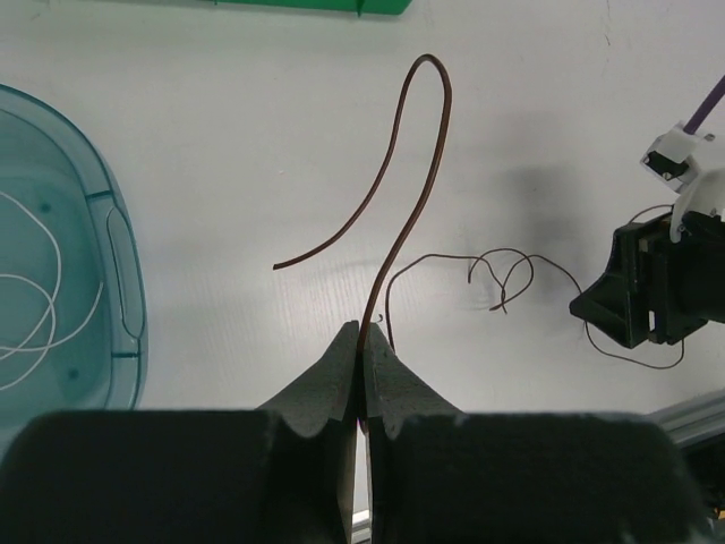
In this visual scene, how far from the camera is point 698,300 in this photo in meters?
0.308

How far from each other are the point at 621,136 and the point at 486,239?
0.697 feet

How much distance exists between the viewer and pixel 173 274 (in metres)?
0.362

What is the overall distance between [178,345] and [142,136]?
6.77 inches

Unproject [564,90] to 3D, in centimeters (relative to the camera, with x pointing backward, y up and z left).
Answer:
(-46.2, 20.4, -22.9)

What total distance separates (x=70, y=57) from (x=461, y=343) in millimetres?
406

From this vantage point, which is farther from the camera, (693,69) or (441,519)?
(693,69)

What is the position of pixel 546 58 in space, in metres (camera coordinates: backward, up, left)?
(-0.458, 0.236, -0.209)

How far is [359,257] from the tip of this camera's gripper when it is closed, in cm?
25.2

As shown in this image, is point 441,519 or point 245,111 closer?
point 441,519

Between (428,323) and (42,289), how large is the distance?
1.026 feet

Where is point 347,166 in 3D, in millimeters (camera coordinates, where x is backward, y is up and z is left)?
(-400, 104, 3)

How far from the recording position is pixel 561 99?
460mm

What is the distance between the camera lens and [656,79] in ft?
1.623

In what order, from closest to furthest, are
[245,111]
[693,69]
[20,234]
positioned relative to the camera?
[20,234], [245,111], [693,69]

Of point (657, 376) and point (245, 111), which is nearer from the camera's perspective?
point (245, 111)

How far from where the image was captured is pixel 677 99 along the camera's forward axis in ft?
1.644

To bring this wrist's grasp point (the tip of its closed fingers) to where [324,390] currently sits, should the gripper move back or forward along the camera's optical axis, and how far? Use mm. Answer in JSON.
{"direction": "back", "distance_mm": 63}

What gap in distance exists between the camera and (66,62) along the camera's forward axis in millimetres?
350

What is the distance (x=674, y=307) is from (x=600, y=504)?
1.213 feet

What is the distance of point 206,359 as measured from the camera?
365 millimetres

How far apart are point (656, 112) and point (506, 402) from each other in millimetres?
376

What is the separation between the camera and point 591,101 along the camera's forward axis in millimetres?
470

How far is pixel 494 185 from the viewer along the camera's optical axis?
0.434 metres

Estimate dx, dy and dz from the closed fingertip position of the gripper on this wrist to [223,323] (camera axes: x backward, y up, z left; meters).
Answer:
(-0.219, -0.018, 0.103)

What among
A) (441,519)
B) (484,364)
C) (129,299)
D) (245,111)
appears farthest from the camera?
(484,364)

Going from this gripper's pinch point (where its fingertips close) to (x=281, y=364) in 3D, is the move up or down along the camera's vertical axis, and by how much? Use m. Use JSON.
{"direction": "down", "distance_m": 0.053}
